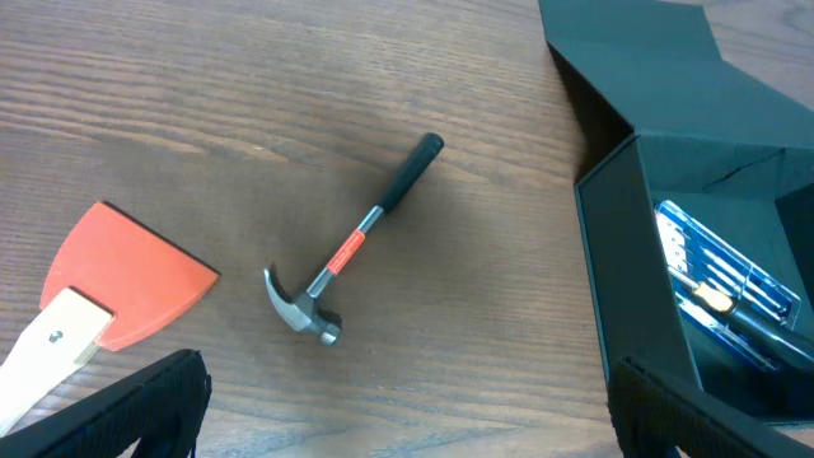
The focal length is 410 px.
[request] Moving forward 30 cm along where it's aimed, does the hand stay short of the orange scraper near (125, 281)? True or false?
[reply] False
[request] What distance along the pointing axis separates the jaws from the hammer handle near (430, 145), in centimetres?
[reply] 26 cm
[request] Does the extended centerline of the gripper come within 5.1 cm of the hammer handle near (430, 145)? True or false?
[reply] True
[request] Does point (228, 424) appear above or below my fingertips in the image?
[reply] Below
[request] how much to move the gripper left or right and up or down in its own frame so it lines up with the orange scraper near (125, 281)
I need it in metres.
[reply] Left 0.18 m; down 0.07 m
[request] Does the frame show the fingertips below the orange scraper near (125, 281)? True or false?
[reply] True
